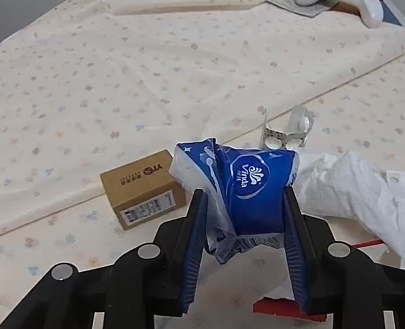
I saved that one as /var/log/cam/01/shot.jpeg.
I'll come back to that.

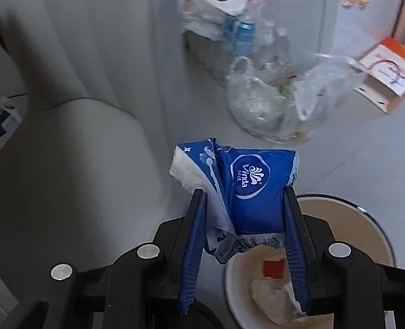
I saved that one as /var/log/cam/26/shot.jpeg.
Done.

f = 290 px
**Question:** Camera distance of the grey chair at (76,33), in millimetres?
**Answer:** Roughly 430 millimeters

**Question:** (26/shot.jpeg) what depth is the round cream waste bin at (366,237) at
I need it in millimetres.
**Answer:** Roughly 388 millimeters

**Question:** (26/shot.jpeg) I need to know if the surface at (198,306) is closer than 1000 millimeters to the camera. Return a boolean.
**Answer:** True

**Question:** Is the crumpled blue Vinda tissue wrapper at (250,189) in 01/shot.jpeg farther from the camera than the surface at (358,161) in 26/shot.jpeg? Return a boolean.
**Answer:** False

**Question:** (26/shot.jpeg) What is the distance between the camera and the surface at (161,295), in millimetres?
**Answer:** Roughly 70 millimeters

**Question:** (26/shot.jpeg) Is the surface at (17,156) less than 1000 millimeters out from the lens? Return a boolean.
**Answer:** True

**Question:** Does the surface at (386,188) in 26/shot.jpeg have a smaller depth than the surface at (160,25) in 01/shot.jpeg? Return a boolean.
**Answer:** False

